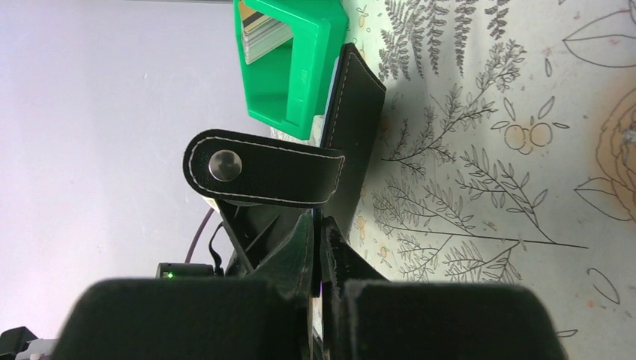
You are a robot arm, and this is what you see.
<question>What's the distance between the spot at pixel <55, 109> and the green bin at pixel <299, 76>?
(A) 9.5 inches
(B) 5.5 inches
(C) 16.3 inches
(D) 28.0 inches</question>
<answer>(D) 28.0 inches</answer>
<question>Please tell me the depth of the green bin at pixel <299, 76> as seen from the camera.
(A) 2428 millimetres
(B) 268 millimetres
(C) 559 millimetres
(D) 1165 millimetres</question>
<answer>(B) 268 millimetres</answer>
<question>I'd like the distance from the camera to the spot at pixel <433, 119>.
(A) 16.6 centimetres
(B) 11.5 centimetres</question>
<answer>(A) 16.6 centimetres</answer>
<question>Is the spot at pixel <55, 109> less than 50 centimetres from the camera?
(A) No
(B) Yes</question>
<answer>(A) No</answer>
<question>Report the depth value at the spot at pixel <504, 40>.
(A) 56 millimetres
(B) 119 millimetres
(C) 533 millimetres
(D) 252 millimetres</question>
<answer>(B) 119 millimetres</answer>
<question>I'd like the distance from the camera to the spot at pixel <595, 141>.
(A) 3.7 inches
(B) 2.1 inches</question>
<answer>(A) 3.7 inches</answer>
